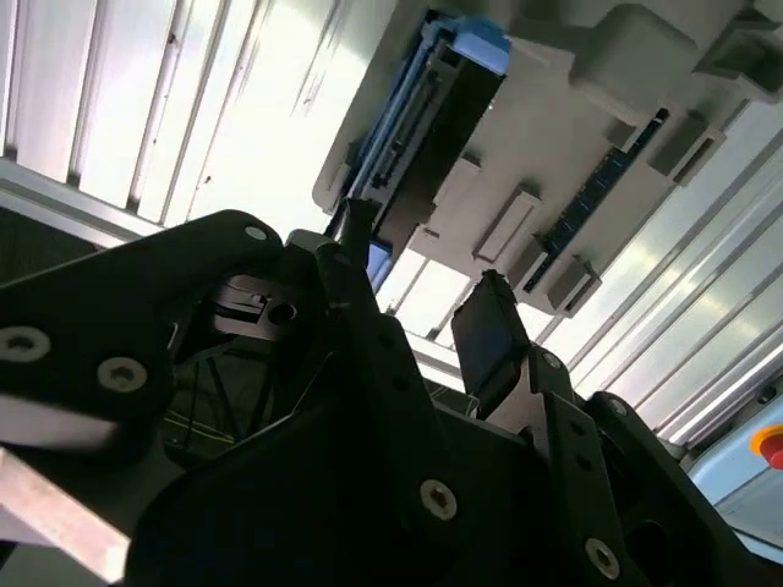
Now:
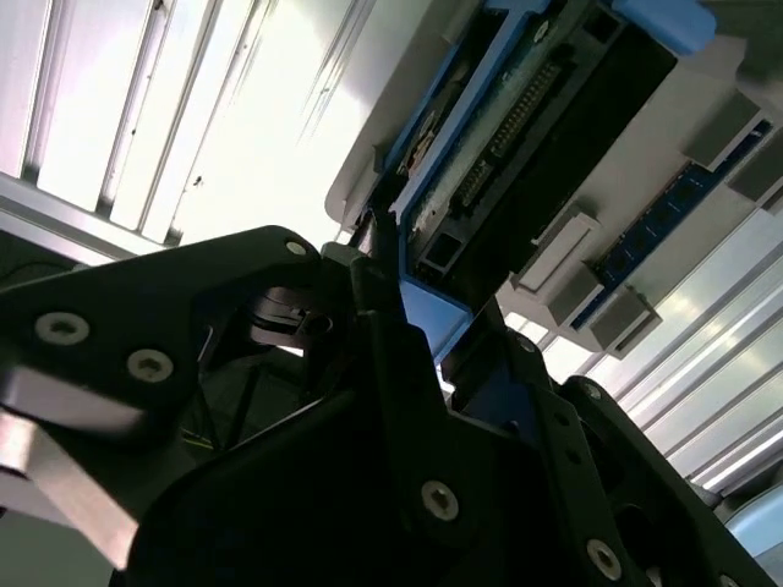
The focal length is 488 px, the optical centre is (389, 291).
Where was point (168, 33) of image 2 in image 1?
[179, 61]
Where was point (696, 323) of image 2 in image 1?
[642, 287]
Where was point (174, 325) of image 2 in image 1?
on the gripper
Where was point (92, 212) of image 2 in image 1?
[123, 209]
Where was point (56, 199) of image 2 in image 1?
[95, 199]
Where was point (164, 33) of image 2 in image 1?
[176, 61]
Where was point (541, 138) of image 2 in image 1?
[422, 128]
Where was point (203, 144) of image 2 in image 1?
[211, 149]
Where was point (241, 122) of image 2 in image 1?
[241, 130]
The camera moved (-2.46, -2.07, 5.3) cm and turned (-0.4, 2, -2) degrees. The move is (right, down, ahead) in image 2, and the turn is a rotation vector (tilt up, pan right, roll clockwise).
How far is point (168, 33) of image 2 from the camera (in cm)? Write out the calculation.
In image 1: (179, 61)
Lens distortion: small
Corrected for the turn = (179, 61) rotated by (0.4, -2, 2) degrees = (166, 46)
Parallax in y = 46 - 33 = 13 px
Pixels from centre = 46 - 291 = -245 px
Depth = (focal length * move down - pixels from centre * move ahead) / parallax = (488 * (-2.07) - (-245) * 5.3) / 13 = (-1010.16 - (-1298.5)) / 13 = 288.34 / 13 = 22.2 cm
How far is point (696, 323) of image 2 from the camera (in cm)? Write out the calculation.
In image 1: (642, 287)
Lens distortion: small
Corrected for the turn = (642, 287) rotated by (0.4, -2, 2) degrees = (621, 292)
Parallax in x = 621 - 696 = -75 px
Pixels from centre = 621 - 389 = 232 px
Depth = (focal length * move right - pixels from centre * move ahead) / parallax = (488 * (-2.46) - 232 * 5.3) / (-75) = (-1200.48 - 1229.6) / (-75) = -2430.08 / (-75) = 32.4 cm
